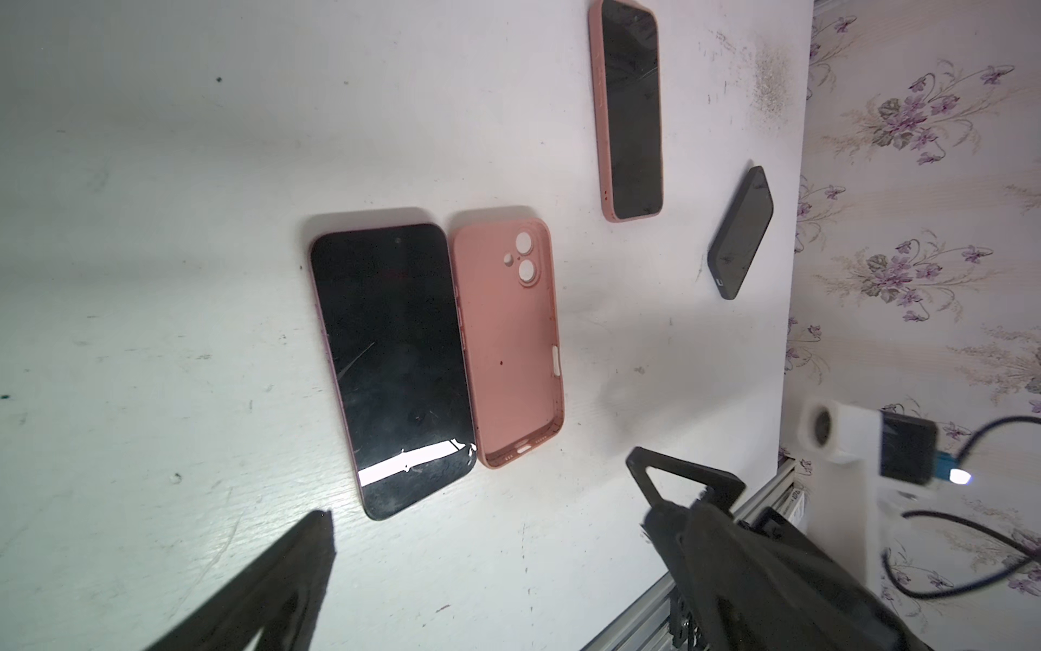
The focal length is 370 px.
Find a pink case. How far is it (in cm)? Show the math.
Position in the image: (507, 310)
Edges: (499, 221), (518, 455)
Apparent size = sqrt((518 - 499)**2 + (455 - 221)**2) = 235 px
Physical size ~ 15.4 cm
Depth = focal length * physical size / apparent size = 370 * 15.4 / 235 = 24.2 cm
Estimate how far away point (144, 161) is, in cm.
14.0
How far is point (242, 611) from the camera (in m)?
0.066
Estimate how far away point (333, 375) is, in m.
0.186
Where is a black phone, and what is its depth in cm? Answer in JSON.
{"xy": [735, 245], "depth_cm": 43.1}
